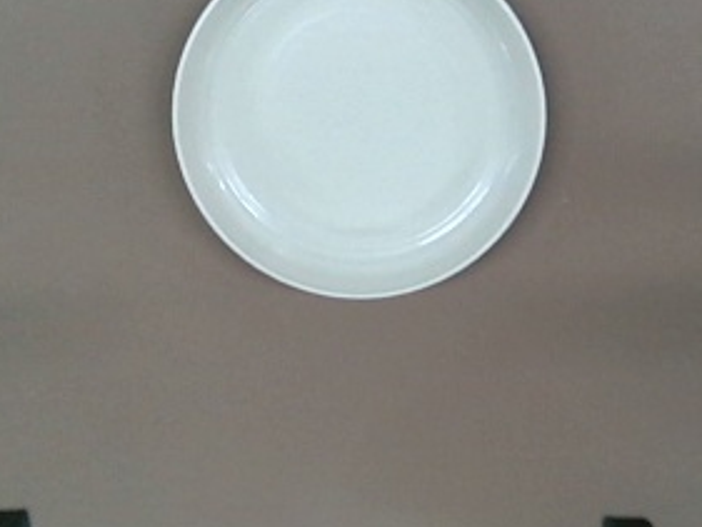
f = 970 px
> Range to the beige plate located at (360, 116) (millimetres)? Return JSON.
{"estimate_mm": 532}
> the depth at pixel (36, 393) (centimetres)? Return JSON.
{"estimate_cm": 59.9}
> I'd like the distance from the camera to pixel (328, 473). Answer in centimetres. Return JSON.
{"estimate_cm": 60.8}
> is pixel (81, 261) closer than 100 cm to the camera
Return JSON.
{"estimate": true}
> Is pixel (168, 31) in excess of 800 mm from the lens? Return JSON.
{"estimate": false}
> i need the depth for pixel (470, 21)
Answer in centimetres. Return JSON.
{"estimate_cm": 50.5}
